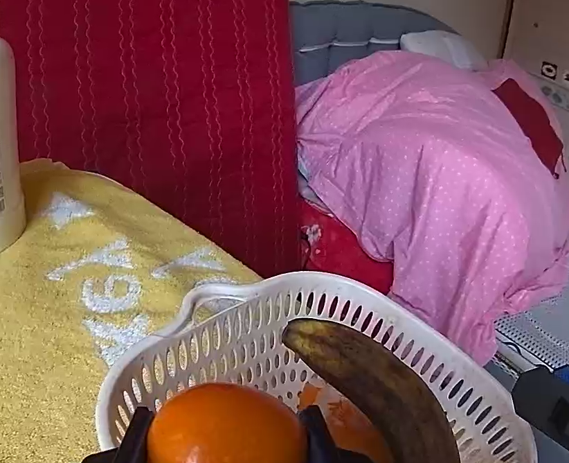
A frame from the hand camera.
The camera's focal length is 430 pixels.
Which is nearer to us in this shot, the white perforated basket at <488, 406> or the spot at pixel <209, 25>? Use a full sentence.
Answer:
Between the white perforated basket at <488, 406> and the spot at pixel <209, 25>, the one that comes first in depth is the white perforated basket at <488, 406>.
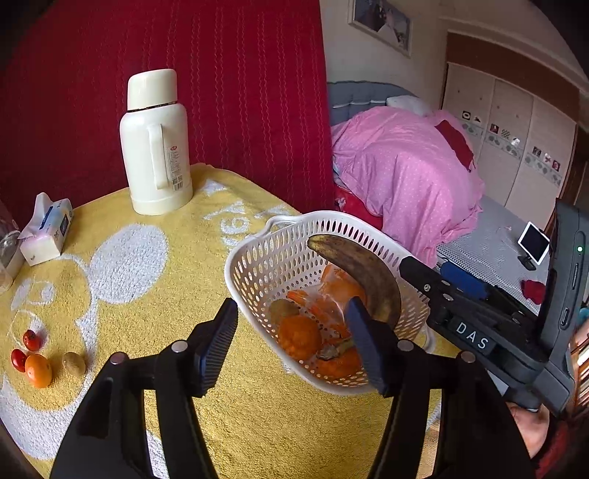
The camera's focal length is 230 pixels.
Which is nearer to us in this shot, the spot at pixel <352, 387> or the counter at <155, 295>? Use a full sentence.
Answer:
Between the spot at pixel <352, 387> and the counter at <155, 295>, the one that comes first in depth is the spot at pixel <352, 387>.
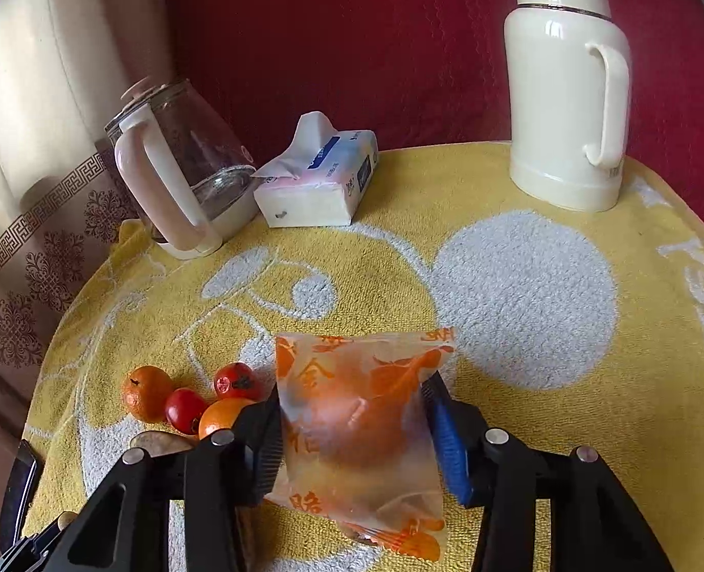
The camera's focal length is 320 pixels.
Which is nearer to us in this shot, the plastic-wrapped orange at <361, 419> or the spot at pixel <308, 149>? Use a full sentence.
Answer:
Between the plastic-wrapped orange at <361, 419> and the spot at pixel <308, 149>, the one that comes first in depth is the plastic-wrapped orange at <361, 419>.
